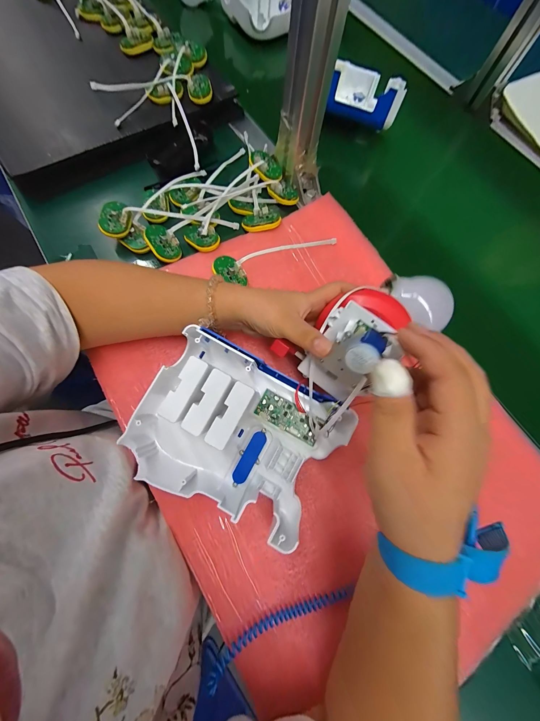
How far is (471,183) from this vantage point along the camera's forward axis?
0.726 meters

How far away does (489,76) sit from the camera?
1.456ft

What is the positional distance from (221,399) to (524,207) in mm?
1009

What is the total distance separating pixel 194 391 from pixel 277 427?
0.323ft

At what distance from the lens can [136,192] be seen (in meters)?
0.413

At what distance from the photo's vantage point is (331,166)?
19.55 inches

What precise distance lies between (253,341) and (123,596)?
0.238m

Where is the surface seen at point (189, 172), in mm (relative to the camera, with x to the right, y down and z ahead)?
(-118, -274, 369)

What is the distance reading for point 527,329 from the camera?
2.572 feet

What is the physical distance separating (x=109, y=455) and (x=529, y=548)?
16.96 inches

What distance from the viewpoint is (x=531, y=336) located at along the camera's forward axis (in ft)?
2.541

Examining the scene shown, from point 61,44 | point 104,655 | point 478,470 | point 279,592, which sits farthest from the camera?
point 61,44

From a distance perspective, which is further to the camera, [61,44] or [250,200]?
[61,44]

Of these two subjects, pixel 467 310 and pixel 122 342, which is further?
pixel 467 310

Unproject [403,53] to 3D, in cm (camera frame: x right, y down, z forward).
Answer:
(25.6, -59.1, 48.6)

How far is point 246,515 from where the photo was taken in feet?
0.832

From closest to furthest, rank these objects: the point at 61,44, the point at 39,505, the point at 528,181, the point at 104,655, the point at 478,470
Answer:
the point at 478,470 < the point at 104,655 < the point at 39,505 < the point at 61,44 < the point at 528,181

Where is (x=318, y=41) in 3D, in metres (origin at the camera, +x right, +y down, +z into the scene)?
(0.049, -0.319, 0.253)

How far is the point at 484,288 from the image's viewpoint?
85.0 centimetres

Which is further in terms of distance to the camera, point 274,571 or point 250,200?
point 250,200

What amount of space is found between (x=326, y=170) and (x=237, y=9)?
34.5 cm

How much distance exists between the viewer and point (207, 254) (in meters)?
0.343

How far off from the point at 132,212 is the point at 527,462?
0.571 metres
